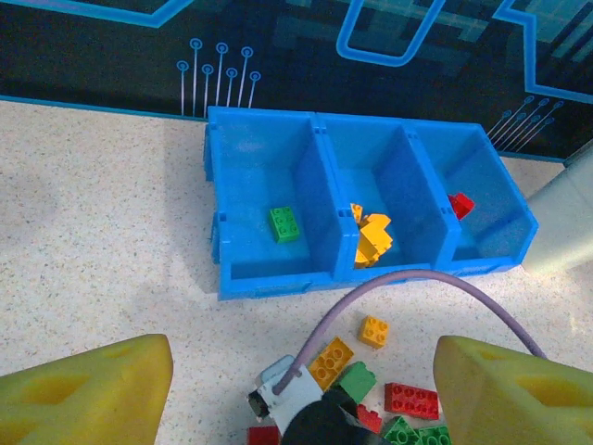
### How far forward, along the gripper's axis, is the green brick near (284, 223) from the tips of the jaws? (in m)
0.39 m

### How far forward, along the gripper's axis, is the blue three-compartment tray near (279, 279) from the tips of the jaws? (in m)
0.29 m

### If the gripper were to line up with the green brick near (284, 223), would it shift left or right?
left

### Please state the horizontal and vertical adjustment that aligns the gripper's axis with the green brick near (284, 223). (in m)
0.03 m to the left / 0.17 m down

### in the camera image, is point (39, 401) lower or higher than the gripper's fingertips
lower

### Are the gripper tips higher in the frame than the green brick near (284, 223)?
no

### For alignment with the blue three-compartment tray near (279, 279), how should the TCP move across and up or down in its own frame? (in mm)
27 mm to the left / 188 mm down

